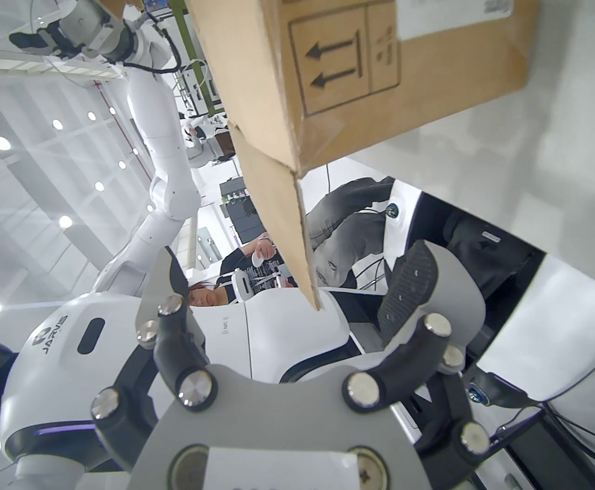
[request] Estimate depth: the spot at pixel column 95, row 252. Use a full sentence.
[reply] The depth of the spot at pixel column 95, row 252 is 445.0 cm.
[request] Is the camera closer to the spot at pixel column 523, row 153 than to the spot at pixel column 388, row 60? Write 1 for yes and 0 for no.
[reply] 0
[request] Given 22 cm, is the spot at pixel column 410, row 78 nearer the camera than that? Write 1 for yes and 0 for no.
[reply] 1
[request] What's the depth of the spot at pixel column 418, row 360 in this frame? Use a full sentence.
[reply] Measured from the camera, the spot at pixel column 418, row 360 is 6.1 cm away.
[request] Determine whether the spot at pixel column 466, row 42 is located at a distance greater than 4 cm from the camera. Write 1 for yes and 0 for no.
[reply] 1
